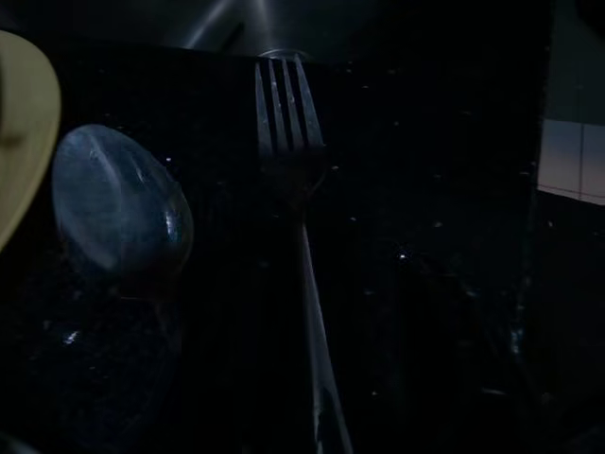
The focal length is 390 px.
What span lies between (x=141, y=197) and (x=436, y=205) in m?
0.10

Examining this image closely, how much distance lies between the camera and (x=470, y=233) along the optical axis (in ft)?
0.45

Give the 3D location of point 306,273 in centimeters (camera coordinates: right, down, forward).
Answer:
(0.1, 1.3, 10.1)

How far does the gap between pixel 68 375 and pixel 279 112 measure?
0.12 meters

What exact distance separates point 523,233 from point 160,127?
0.16 meters

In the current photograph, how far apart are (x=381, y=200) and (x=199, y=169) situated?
7.1cm

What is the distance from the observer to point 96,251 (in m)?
0.12

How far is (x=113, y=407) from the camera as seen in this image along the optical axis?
0.12m

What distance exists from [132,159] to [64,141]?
3.6 cm

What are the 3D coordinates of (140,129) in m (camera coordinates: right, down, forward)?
(-0.076, -0.044, 0.180)

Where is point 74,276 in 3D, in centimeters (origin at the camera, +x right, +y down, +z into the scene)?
(-8.9, 2.0, 14.9)

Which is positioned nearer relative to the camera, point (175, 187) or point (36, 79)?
point (175, 187)

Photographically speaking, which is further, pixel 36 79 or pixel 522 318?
pixel 36 79

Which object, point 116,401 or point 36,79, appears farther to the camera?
point 36,79

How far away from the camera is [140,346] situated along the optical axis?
13.5cm

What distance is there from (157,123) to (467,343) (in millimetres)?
164

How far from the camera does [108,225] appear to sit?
12.5 centimetres

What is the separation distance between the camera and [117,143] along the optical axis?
0.13 metres

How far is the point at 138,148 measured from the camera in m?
0.13

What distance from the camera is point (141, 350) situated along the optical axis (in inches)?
5.29

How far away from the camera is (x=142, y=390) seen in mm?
127
